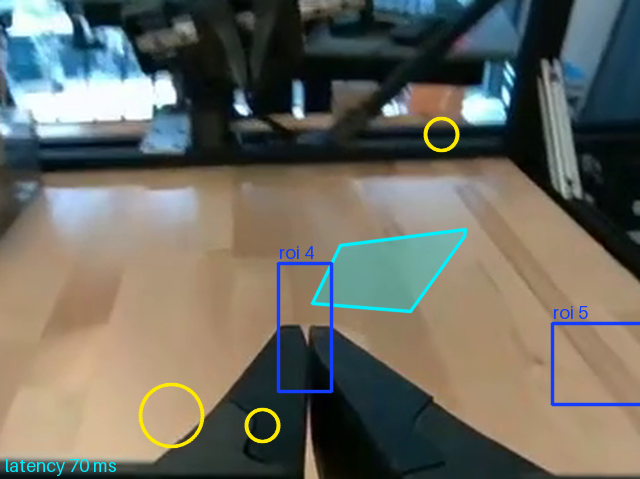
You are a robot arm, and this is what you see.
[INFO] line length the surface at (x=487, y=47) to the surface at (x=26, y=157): 673 millimeters.
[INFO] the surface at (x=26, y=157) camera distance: 581 millimeters.
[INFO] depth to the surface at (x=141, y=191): 616 millimeters.
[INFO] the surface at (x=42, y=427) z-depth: 330 millimeters.
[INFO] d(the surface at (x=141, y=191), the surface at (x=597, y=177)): 543 millimeters.
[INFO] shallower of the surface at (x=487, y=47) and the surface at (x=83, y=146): The surface at (x=83, y=146).
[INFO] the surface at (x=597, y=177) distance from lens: 757 millimeters.
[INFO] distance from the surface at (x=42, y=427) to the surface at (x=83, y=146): 439 millimeters.
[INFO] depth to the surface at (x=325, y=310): 449 millimeters.
